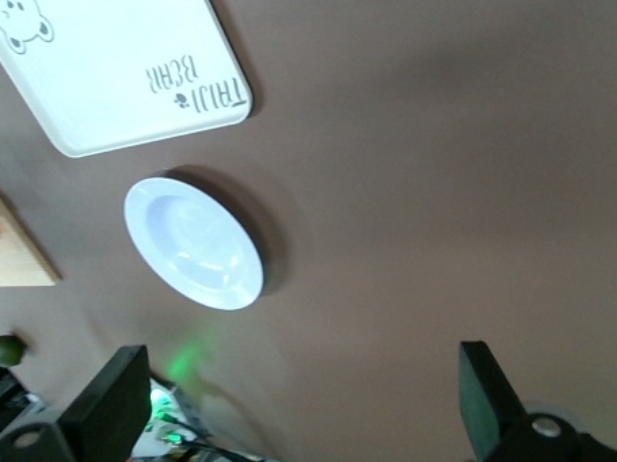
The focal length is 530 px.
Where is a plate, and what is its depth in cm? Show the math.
Position in the image: (191, 241)
Edges: (134, 184), (251, 301)
Size in the image = sqrt((251 - 134)^2 + (301 - 184)^2) = 165 px
Physical size: about 21.6 cm
Distance from the camera = focal length * physical size / size in the image = 530 * 21.6 / 165 = 69.4 cm
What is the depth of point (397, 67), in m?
0.472
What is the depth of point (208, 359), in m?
0.913
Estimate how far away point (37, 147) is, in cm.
80.0
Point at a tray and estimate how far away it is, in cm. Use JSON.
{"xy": [91, 8], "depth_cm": 59.3}
